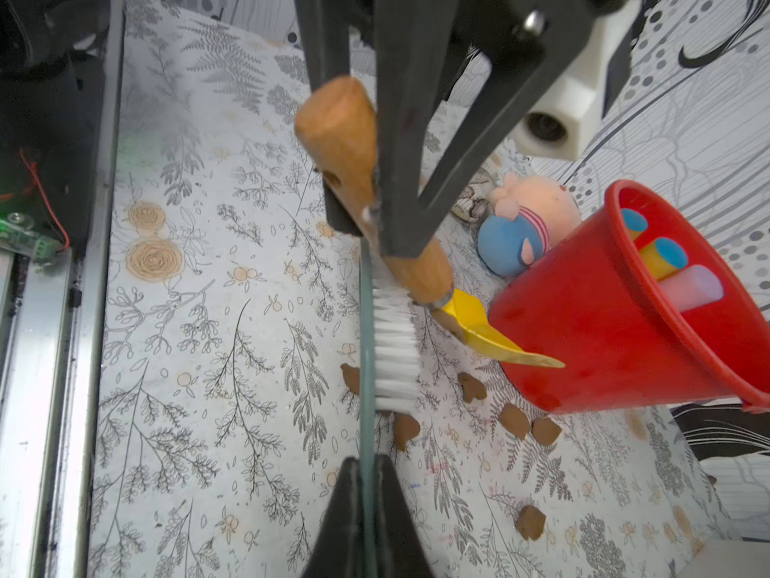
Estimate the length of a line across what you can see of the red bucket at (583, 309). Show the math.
Real size: about 21.1 cm
Edge pixels: (578, 411), (727, 266)
Size in pixels = sqrt((727 - 578)^2 + (411 - 266)^2) = 208 px
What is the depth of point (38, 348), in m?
0.21
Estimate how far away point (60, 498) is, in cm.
18.3
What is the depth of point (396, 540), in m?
0.06
